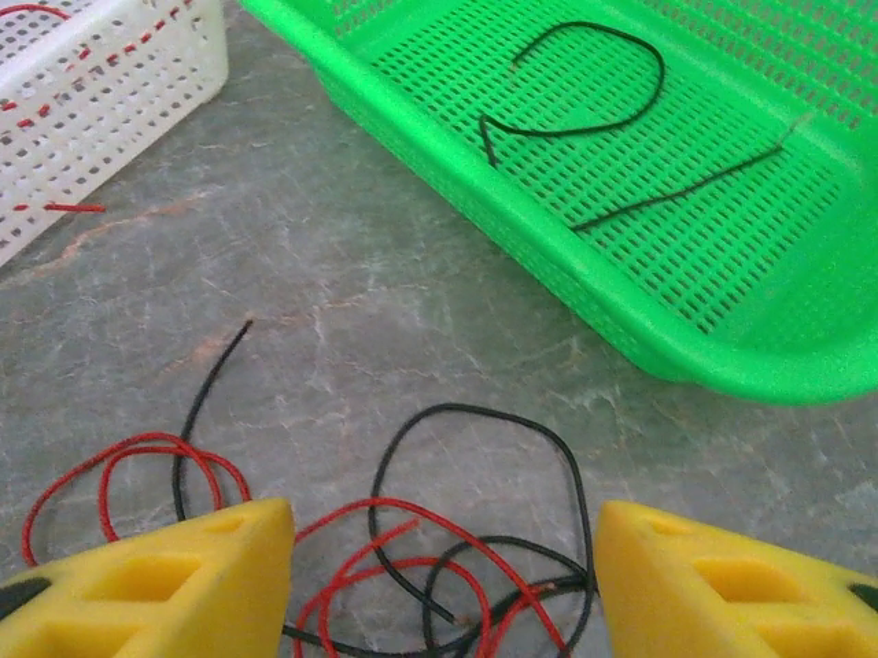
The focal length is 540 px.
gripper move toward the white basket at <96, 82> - 17.5 cm to the left, 6.5 cm up and 22.4 cm forward.
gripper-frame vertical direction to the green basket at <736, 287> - Down.
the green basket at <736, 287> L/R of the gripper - Right.
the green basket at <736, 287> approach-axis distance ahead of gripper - 20.1 cm.
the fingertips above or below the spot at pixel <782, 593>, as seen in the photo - Above.
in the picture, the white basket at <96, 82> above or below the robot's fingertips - Above.
